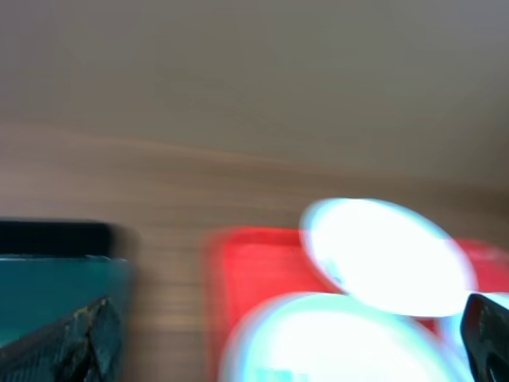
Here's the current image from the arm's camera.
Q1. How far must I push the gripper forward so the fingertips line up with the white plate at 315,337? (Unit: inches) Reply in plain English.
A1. Close to 5.7 inches.

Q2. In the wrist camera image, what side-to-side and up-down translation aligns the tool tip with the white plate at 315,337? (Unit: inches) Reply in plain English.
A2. Slide 0.9 inches to the right and 7.0 inches down.

